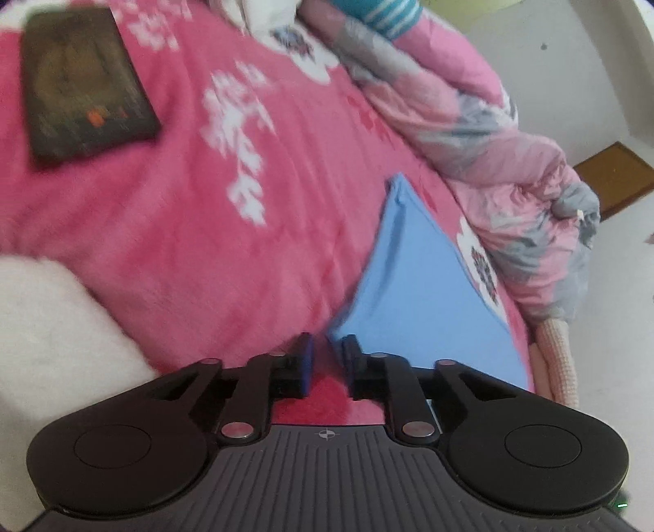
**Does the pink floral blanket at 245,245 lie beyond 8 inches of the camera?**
No.

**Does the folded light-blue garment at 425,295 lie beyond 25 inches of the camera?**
No.

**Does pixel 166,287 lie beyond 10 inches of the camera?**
No.

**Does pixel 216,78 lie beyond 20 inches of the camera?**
No.

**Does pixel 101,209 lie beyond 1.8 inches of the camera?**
Yes.

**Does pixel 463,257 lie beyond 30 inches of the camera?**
No.

